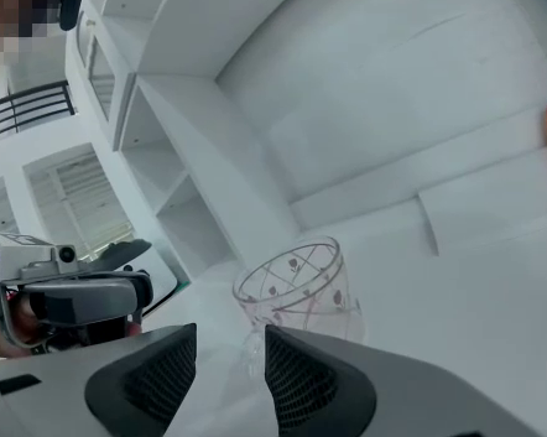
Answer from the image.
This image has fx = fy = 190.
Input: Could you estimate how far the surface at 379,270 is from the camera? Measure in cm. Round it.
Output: Somewhere near 22 centimeters.
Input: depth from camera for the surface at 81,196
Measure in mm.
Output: Around 2031 millimeters.
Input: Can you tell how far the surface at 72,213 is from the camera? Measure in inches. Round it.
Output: Maybe 83 inches.
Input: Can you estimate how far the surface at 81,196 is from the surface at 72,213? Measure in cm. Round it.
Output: Straight line: 50 centimeters.
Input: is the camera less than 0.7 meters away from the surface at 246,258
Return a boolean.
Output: true
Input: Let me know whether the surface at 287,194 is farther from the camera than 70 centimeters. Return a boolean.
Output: false
